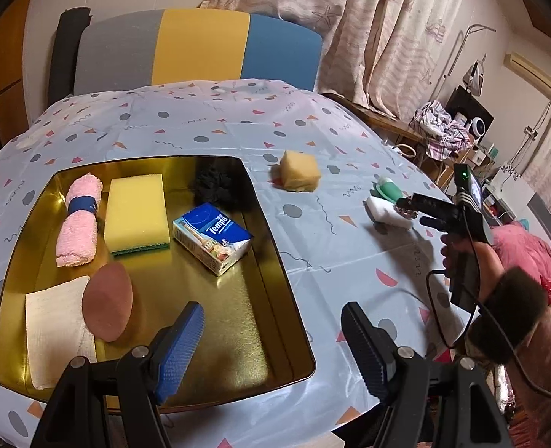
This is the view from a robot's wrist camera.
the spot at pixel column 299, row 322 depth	16.4 centimeters
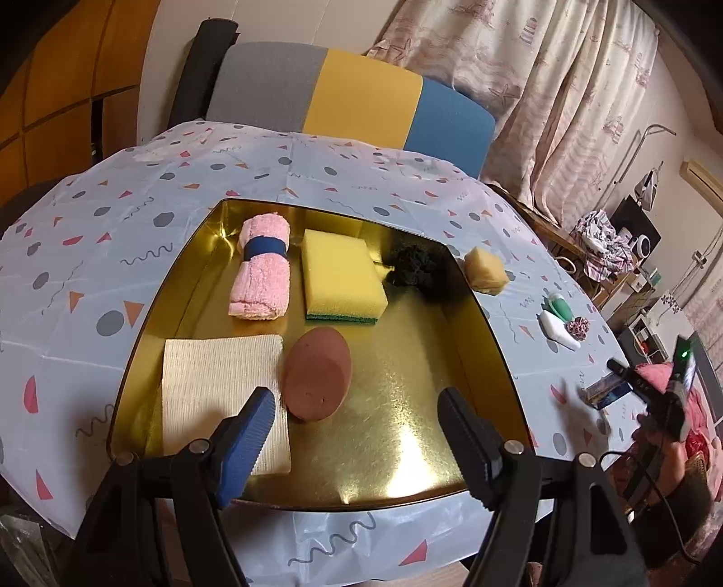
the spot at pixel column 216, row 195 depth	35.1 centimeters
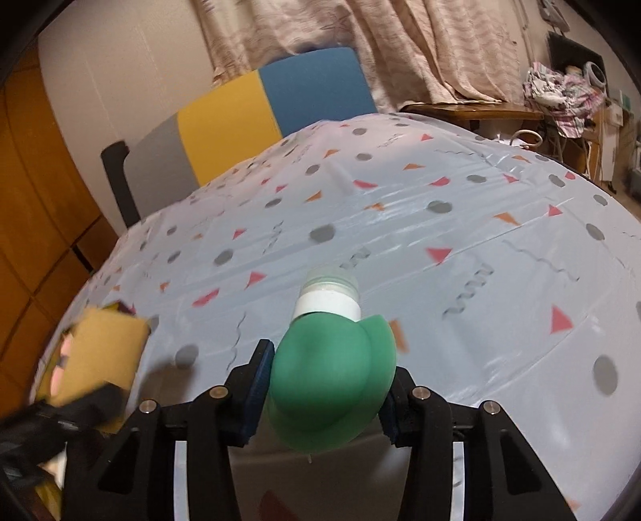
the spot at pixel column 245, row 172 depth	70.2 centimeters
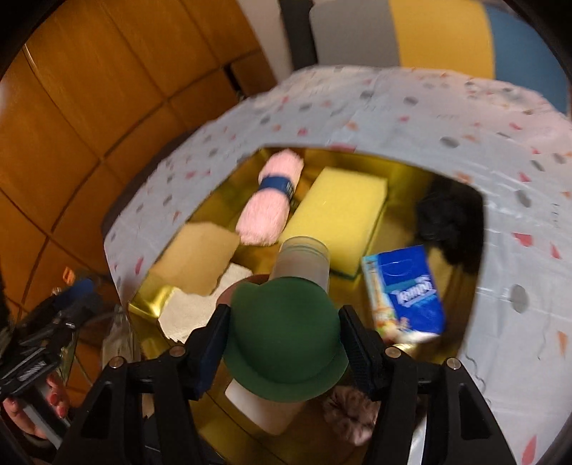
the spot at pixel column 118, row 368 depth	5.5 centimeters
